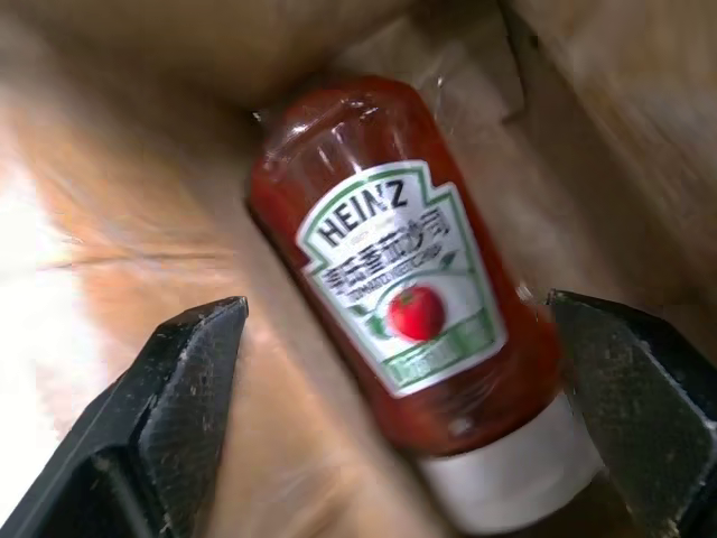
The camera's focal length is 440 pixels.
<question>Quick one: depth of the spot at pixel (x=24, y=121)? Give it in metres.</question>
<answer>roughly 0.090 metres</answer>
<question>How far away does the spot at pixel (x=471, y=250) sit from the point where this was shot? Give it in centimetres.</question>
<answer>roughly 11.9 centimetres</answer>
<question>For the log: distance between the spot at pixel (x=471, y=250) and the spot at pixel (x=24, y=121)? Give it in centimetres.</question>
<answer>roughly 10.7 centimetres</answer>
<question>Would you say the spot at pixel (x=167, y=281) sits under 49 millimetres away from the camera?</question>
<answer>no</answer>
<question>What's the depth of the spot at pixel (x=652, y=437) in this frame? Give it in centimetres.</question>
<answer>roughly 7.0 centimetres</answer>
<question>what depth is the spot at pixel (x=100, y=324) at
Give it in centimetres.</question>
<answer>roughly 8.5 centimetres</answer>
